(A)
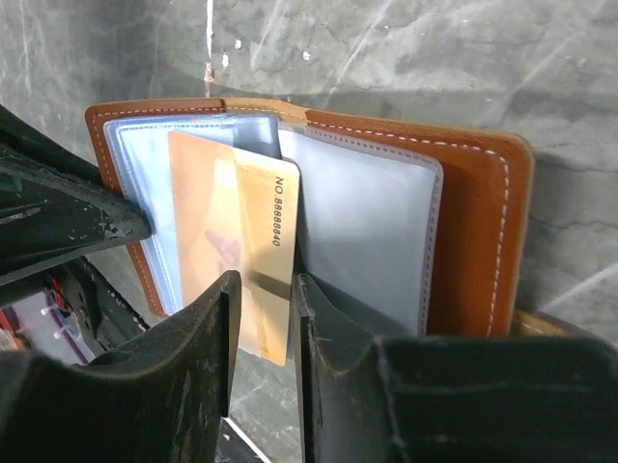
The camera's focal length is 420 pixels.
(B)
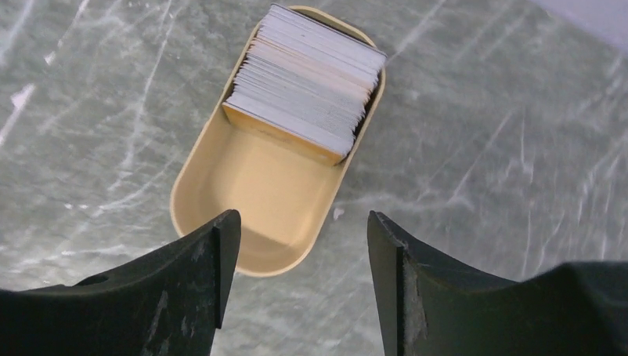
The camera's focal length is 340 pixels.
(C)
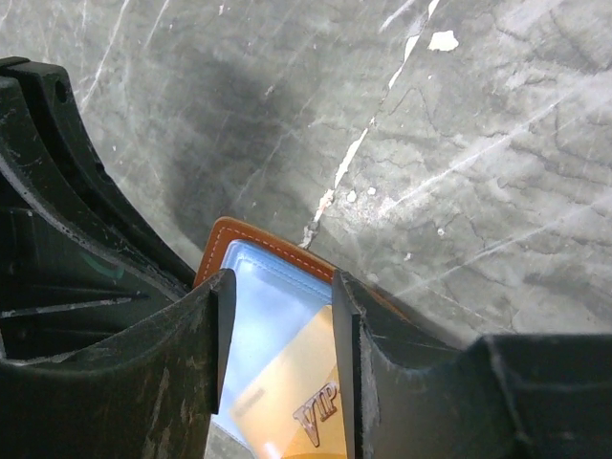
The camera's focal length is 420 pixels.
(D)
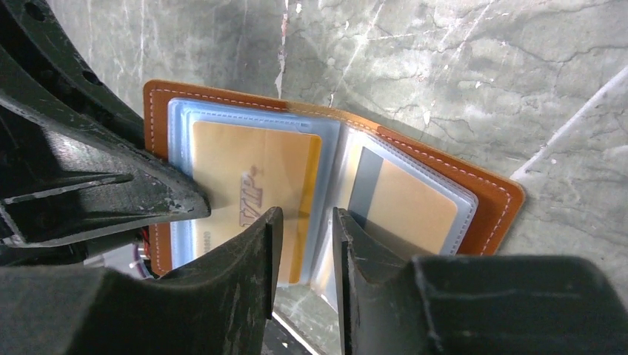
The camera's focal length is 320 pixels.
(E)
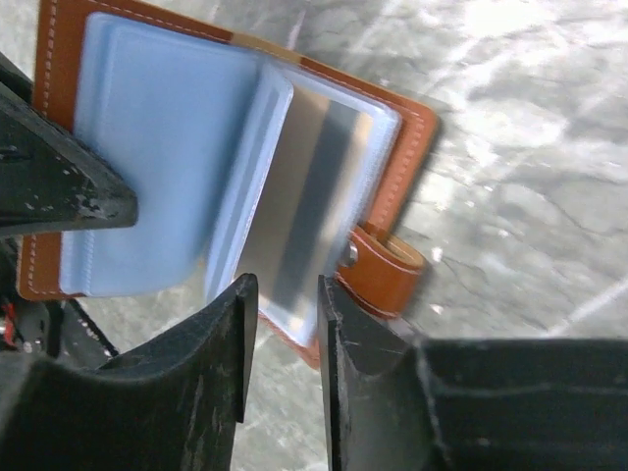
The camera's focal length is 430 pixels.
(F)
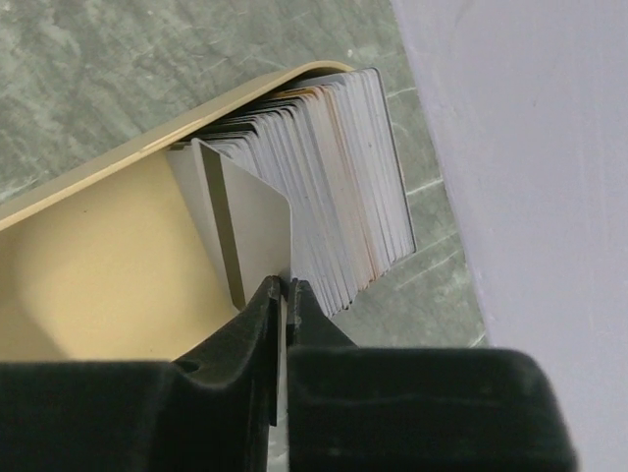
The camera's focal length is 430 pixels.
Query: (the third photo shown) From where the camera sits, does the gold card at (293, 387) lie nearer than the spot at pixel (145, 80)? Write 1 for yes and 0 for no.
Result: 1
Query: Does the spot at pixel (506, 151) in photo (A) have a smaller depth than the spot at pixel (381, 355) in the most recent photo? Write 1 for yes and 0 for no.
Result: 0
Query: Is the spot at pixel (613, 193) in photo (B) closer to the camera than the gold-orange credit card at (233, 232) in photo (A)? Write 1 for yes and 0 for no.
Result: 0
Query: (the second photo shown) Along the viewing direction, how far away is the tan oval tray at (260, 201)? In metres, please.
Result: 0.270
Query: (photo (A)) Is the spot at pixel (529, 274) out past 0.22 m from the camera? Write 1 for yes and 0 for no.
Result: 0
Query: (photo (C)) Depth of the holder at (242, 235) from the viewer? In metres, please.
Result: 0.160
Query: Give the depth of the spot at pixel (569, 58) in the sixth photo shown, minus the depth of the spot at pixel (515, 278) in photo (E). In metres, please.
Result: 0.079
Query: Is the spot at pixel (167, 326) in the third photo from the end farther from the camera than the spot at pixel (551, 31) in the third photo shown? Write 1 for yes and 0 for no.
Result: 0
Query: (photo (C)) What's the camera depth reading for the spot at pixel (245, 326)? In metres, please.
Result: 0.170
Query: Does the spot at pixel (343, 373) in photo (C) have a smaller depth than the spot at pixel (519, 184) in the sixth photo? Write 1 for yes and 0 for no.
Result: 1
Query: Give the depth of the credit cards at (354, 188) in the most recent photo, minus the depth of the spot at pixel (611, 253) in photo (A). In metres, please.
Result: 0.084
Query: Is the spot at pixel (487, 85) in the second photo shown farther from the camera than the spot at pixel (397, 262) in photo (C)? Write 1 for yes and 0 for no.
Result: 1
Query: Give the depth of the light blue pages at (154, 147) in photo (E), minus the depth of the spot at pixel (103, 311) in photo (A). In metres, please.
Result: -0.203
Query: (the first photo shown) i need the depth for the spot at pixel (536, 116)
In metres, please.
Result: 0.088
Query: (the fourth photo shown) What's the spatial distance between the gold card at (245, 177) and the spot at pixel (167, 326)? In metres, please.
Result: 0.099
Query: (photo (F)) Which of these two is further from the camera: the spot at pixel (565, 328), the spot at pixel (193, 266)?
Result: spot at pixel (565, 328)
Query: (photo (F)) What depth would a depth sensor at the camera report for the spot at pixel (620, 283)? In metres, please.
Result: 0.259
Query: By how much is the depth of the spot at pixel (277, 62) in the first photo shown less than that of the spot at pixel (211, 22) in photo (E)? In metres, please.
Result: 0.058
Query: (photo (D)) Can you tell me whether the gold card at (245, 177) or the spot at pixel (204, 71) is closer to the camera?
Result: gold card at (245, 177)
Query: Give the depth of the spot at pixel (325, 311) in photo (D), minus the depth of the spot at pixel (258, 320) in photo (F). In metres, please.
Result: 0.094
